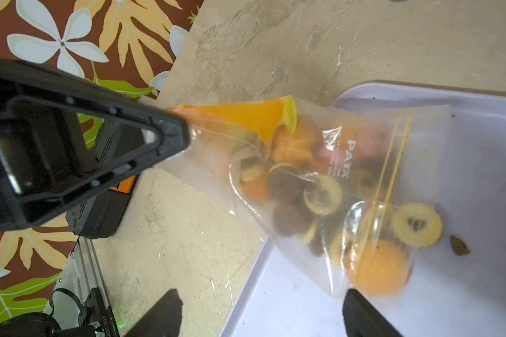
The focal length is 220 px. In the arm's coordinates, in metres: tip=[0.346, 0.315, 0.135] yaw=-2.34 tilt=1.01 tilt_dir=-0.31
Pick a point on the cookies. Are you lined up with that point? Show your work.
Cookies: pixel (417, 224)
Going straight down, the gripper lands at: (340, 291)
Offset right in the image: about 0.064 m
Offset up in the image: about 0.045 m
Image right, in the arm's axes = (cos(yaw), sin(yaw)) = (cos(-2.34), sin(-2.34)) = (-0.696, -0.718)
Image up, in the arm's axes = (-sin(yaw), cos(yaw)) = (0.718, -0.696)
Move = offset right * image right + offset up * image up = 0.064 * (-0.696, -0.718) + 0.045 * (0.718, -0.696) = (-0.012, -0.077) m
New position = tip + move = (0.346, 0.315) + (-0.012, -0.077) = (0.334, 0.238) m
Distance to move = sqrt((-0.012)^2 + (-0.077)^2) = 0.078 m
Lined up (within 0.02 m)? 0.078 >= 0.02, so no
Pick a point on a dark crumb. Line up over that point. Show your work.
Dark crumb: pixel (459, 246)
Going straight down, the gripper lands at: (340, 291)
Offset right in the image: about 0.084 m
Offset up in the image: about 0.030 m
Image right, in the arm's axes = (cos(yaw), sin(yaw)) = (cos(-2.34), sin(-2.34)) = (-0.696, -0.718)
Image up, in the arm's axes = (-sin(yaw), cos(yaw)) = (0.718, -0.696)
Move = offset right * image right + offset up * image up = 0.084 * (-0.696, -0.718) + 0.030 * (0.718, -0.696) = (-0.037, -0.081) m
New position = tip + move = (0.346, 0.315) + (-0.037, -0.081) = (0.309, 0.234) m
Distance to move = sqrt((-0.037)^2 + (-0.081)^2) = 0.089 m
Lined up before moving (within 0.02 m)? 0.089 >= 0.02, so no
